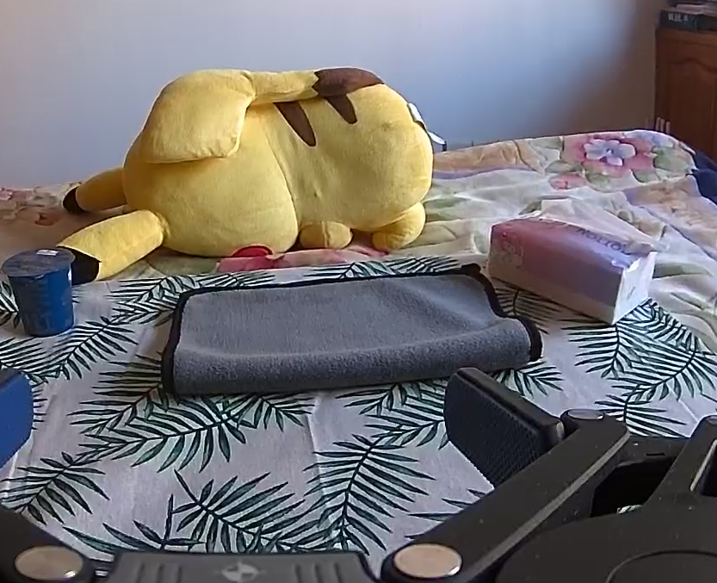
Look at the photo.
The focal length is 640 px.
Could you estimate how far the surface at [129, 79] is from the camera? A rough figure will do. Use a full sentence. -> From the viewpoint of this photo, the surface at [129, 79] is 163 centimetres away.
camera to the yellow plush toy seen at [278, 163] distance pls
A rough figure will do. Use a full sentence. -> The yellow plush toy seen at [278, 163] is at a depth of 76 centimetres.
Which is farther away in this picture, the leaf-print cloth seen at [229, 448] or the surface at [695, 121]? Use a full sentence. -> From the camera's viewpoint, the farther of the leaf-print cloth seen at [229, 448] and the surface at [695, 121] is the surface at [695, 121].
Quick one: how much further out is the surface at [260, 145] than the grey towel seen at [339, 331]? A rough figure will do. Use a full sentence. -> The surface at [260, 145] sits deeper in the scene than the grey towel seen at [339, 331], by 20 centimetres.
